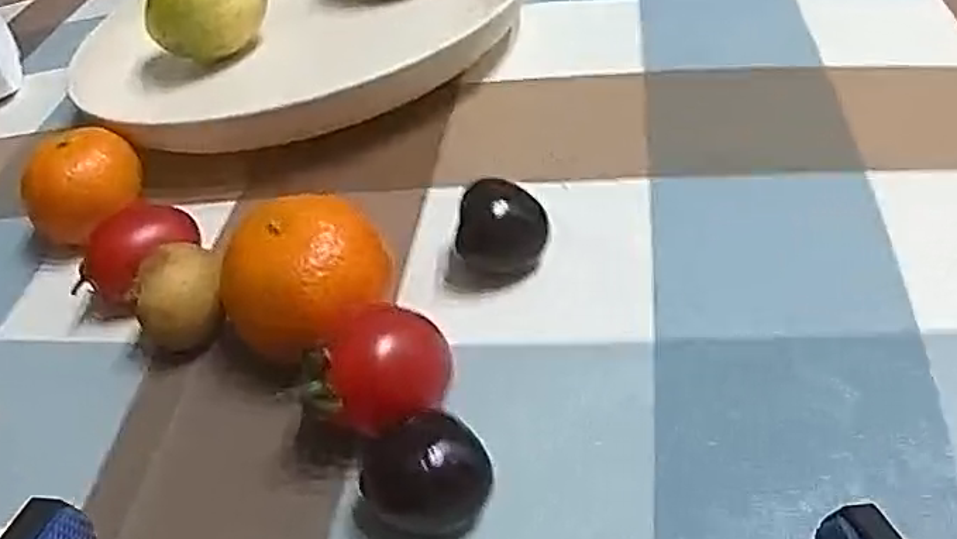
Prompt: Judging by the image, how wide do you think the tomato at [385, 366] is, in mm? Just the number.
Response: 27

Prompt: distance from camera to the tomato at [385, 366], in mm? Just the number.
Response: 174

Prompt: Work out how far the orange at [307, 263] is from the tomato at [385, 366]. Answer in mm. Just the number.
Response: 34

